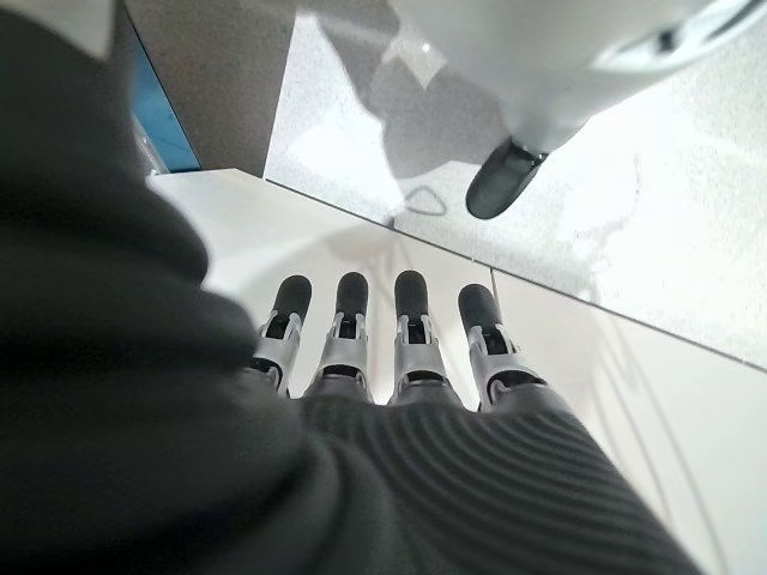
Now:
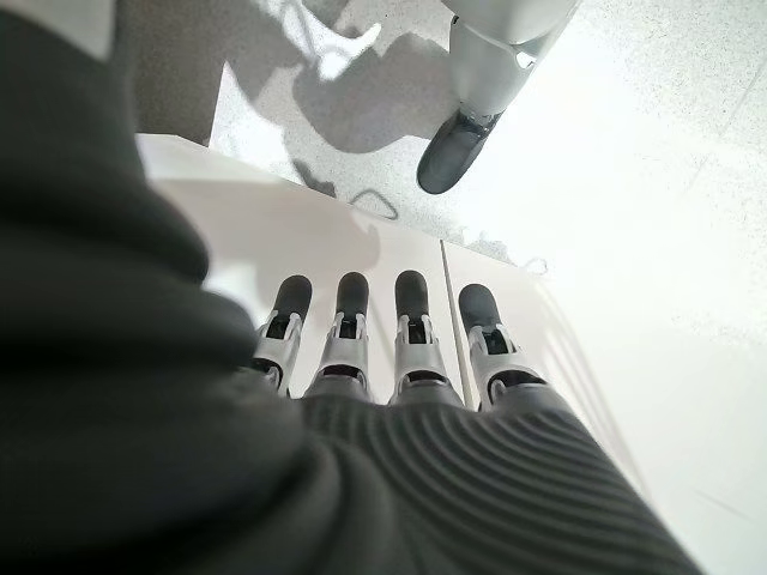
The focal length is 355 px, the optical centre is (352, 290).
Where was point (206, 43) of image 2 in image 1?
[263, 79]
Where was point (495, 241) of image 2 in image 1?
[549, 268]
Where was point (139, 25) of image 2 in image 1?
[202, 64]
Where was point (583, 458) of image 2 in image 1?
on the gripper
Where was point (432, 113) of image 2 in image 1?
[483, 139]
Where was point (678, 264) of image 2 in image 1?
[756, 297]
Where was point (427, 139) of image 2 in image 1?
[477, 165]
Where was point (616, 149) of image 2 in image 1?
[687, 174]
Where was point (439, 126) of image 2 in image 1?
[489, 153]
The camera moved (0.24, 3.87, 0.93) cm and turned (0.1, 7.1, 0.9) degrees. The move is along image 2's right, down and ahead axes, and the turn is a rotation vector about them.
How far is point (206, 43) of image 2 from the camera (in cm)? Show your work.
In image 1: (263, 79)
Lens distortion: small
With the camera's turn undone = (263, 79) rotated by (-0.1, -7.1, -0.9) degrees = (211, 73)
Disparity in y = 73 - 43 = 30 px
Pixels from centre = 73 - 290 = -217 px
Depth = (focal length × move down - pixels from centre × move ahead) / disparity = (355 × 3.87 - (-217) × 0.93) / 30 = (1373.85 - (-201.81)) / 30 = 1575.66 / 30 = 52.5 cm
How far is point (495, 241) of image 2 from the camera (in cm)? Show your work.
In image 1: (549, 268)
Lens distortion: small
With the camera's turn undone = (549, 268) rotated by (-0.1, -7.1, -0.9) degrees = (495, 267)
Disparity in y = 267 - 241 = 26 px
Pixels from centre = 267 - 290 = -23 px
Depth = (focal length × move down - pixels from centre × move ahead) / disparity = (355 × 3.87 - (-23) × 0.93) / 26 = (1373.85 - (-21.39)) / 26 = 1395.24 / 26 = 53.7 cm
